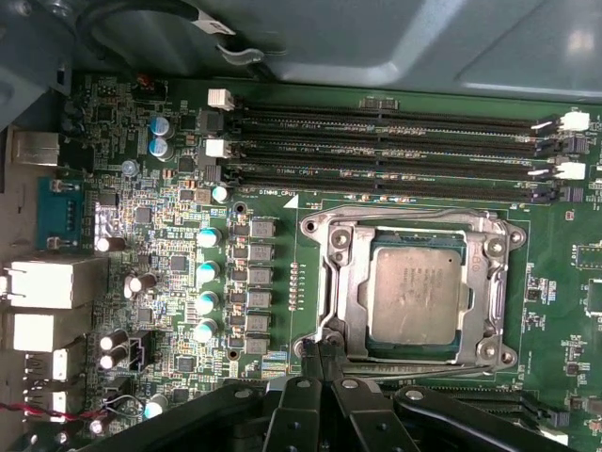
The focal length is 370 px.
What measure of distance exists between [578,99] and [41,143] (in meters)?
0.230

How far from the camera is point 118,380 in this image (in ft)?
0.546

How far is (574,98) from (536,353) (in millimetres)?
119

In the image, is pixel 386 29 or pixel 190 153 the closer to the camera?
pixel 386 29

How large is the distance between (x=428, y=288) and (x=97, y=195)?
6.08 inches

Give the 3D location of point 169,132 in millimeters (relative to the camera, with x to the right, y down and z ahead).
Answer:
(-57, -44, 162)

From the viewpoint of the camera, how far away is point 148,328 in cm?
17.1

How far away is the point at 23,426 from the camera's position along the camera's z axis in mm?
154

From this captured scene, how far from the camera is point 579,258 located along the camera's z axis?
174 millimetres

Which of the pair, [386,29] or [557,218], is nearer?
[386,29]

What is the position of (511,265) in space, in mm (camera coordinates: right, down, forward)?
(99, 15, 173)

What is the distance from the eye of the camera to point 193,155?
169 mm

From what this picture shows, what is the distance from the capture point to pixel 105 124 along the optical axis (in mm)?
167

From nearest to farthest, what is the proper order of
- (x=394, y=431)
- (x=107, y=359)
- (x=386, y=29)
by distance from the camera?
(x=394, y=431)
(x=386, y=29)
(x=107, y=359)

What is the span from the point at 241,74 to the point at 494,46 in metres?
0.101

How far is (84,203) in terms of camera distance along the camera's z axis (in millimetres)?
168

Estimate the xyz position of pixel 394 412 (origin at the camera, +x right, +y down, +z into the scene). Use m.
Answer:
(0.024, 0.045, 0.092)

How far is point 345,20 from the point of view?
0.124m

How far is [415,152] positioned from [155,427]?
145mm

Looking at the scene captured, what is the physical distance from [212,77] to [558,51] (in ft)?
0.447

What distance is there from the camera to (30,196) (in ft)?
0.494

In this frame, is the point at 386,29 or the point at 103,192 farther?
the point at 103,192

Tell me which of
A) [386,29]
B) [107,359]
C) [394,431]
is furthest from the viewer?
[107,359]
